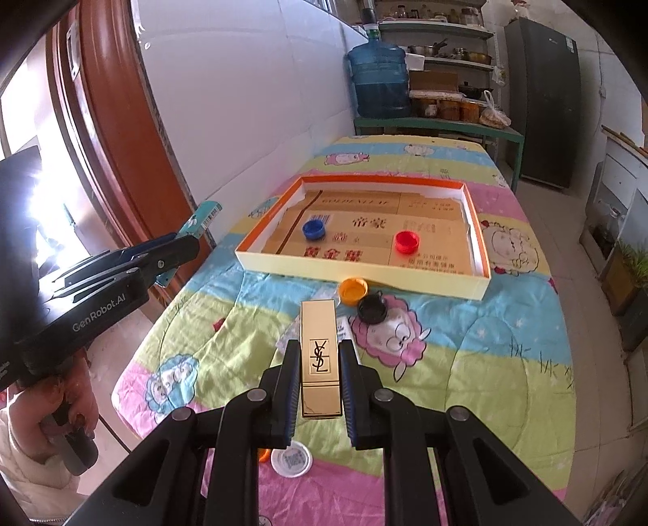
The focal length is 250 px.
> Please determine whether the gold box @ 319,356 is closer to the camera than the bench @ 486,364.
Yes
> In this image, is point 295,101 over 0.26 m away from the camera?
Yes
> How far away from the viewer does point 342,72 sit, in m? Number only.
0.775
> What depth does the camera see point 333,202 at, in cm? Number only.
40.9
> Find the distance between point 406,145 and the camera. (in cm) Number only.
61.1
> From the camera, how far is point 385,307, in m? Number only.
0.236
